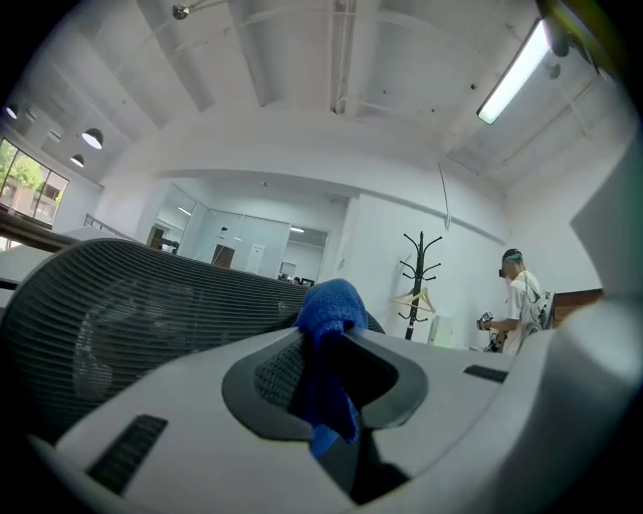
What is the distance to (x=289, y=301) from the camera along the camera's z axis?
174 mm

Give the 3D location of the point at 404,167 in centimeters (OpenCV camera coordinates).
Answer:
(96.5, -97.9, 146.3)

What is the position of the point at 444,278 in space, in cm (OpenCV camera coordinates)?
(124.1, 25.6, 124.9)

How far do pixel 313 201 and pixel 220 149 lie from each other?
211.5 cm

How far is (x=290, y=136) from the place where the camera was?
1569 millimetres

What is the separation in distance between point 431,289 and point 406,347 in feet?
5.185

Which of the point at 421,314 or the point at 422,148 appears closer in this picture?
the point at 421,314

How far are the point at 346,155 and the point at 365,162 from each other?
0.736ft

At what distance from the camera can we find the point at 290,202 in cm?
328.9

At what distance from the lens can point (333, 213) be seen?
3.314 m

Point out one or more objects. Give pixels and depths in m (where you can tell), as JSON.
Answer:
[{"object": "person", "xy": [517, 300]}, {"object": "coat stand", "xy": [421, 270], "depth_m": 1.042}, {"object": "cloth", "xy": [331, 300], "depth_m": 0.097}]

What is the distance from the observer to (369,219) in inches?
54.68

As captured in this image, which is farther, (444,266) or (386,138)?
(386,138)

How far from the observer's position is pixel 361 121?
161.6cm

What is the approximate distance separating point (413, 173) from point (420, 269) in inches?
45.16

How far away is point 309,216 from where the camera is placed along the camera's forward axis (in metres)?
3.320

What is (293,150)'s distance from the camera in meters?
1.519

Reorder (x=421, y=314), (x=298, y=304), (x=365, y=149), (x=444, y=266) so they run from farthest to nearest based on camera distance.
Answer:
(x=365, y=149) → (x=444, y=266) → (x=421, y=314) → (x=298, y=304)
